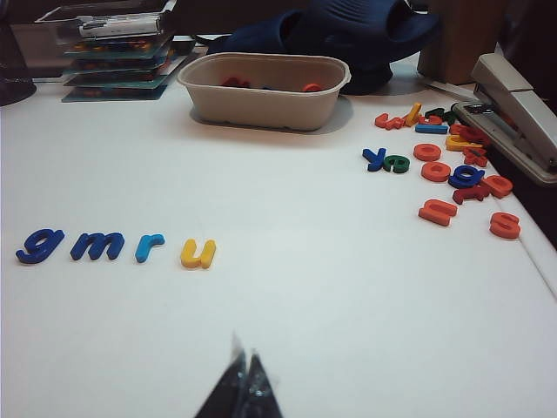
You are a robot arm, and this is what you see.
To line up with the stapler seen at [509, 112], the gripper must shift right.
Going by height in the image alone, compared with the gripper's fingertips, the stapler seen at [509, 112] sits higher.
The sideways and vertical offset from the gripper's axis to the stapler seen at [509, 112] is 21.3 centimeters to the right and 3.6 centimeters down.
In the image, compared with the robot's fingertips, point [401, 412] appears lower.
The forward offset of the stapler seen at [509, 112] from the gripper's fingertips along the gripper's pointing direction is 30.4 centimeters.
